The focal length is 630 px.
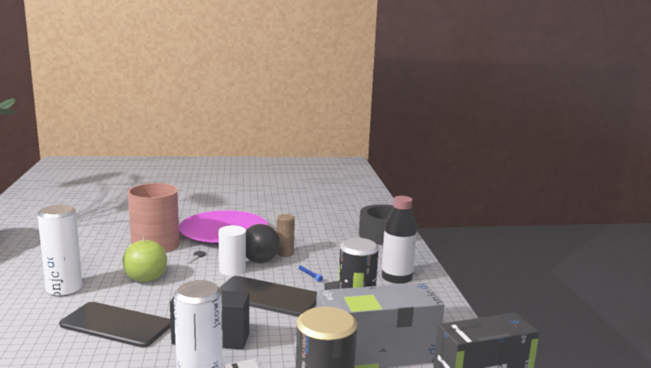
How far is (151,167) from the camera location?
64.61 inches

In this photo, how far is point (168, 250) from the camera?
3.708 ft

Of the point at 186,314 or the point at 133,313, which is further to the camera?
the point at 133,313

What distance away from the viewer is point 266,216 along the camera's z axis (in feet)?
4.348

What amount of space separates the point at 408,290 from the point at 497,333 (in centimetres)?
24.6

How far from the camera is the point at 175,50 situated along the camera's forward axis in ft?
5.469

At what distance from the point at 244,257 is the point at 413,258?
0.284 m

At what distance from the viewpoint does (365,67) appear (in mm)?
1746

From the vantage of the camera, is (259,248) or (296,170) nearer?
(259,248)

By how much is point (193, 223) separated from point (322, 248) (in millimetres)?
267

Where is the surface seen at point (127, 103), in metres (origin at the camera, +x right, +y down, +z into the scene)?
(-0.536, -0.219, 1.693)

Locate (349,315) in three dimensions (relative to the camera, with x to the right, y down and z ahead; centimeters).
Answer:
(2.7, 14.6, 69.4)

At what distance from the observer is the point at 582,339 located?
2.645 meters

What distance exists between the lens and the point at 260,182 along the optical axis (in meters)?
1.549

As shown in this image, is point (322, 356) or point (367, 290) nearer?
point (322, 356)

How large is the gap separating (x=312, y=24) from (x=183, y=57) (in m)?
0.356

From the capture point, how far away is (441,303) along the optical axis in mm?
805
